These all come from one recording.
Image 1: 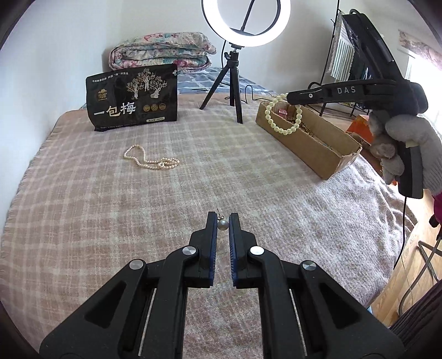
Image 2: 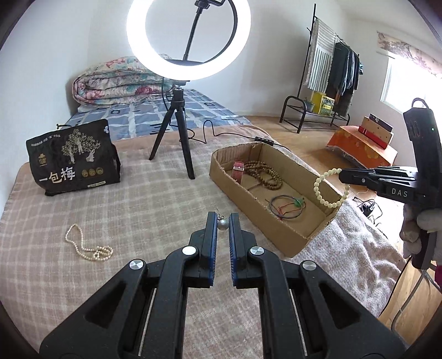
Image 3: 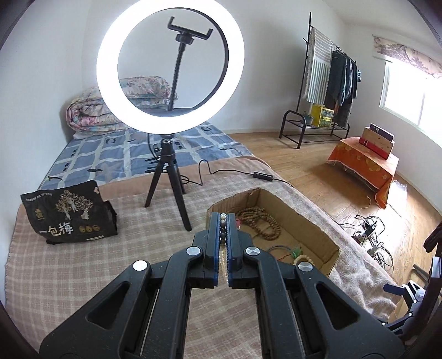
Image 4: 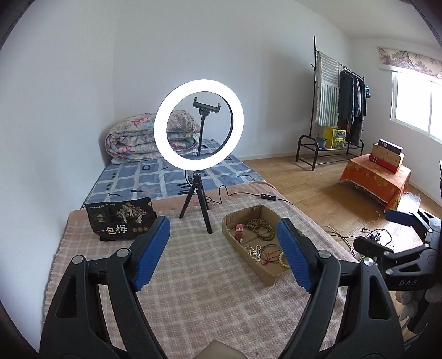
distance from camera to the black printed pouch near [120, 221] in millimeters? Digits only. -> 459
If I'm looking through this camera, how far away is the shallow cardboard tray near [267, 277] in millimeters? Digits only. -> 348
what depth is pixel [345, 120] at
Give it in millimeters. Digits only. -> 1948
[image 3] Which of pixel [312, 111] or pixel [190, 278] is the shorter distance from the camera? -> pixel [190, 278]
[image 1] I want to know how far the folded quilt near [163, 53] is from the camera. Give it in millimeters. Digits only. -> 875
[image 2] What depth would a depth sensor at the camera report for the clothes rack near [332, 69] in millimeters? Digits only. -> 1555
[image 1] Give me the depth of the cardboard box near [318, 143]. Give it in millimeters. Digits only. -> 285
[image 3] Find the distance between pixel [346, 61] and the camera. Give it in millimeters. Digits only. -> 1358
